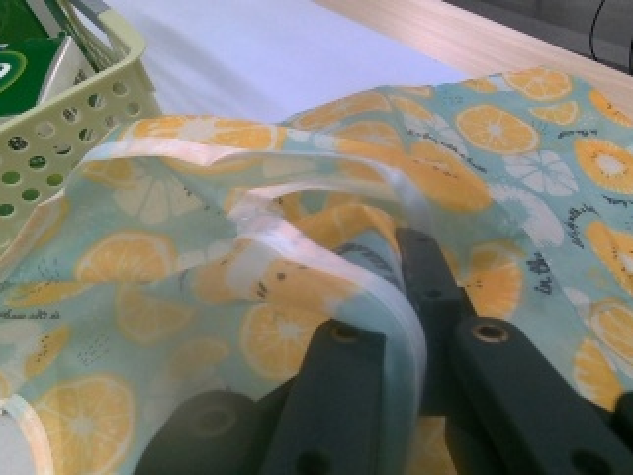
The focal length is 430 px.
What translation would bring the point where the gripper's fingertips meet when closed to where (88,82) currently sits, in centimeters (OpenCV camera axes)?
(-13.9, -8.9, 12.6)

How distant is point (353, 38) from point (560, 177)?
0.694 ft

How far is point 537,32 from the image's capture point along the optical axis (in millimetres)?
1341

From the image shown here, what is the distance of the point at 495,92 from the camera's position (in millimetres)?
292

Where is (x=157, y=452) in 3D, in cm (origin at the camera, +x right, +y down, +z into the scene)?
(-1.9, 2.6, 5.3)

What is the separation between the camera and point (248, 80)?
0.35m

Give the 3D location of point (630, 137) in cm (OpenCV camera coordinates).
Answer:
(20.0, -6.4, 25.6)

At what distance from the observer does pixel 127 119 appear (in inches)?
10.48

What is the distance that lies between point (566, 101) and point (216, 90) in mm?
262

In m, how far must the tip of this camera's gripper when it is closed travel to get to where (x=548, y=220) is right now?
0.16

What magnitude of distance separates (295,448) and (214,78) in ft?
1.17

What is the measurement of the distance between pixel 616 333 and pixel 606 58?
1392 mm

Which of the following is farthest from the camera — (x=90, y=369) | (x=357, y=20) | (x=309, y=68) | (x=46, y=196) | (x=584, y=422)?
(x=357, y=20)

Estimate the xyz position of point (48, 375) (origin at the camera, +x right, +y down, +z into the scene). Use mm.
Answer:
(-133, 69, 226)

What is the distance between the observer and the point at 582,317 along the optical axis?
0.19 metres

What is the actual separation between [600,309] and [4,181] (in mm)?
315

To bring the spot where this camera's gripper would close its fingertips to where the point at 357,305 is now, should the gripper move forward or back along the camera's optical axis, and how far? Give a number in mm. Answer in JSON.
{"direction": "back", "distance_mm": 37}

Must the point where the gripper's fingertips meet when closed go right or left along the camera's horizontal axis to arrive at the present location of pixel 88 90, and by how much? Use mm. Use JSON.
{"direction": "left", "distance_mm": 139}

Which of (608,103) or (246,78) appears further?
(246,78)

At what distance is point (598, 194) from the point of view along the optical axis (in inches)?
9.31

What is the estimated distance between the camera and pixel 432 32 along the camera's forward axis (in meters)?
0.38

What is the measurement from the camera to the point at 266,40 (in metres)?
0.38

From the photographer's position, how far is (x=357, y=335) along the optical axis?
72 mm

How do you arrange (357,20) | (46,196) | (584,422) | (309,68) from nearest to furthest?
(584,422) < (46,196) < (309,68) < (357,20)

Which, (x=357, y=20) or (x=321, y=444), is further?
(x=357, y=20)

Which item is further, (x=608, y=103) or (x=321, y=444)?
(x=608, y=103)

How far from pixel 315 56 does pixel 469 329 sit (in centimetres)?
33.3
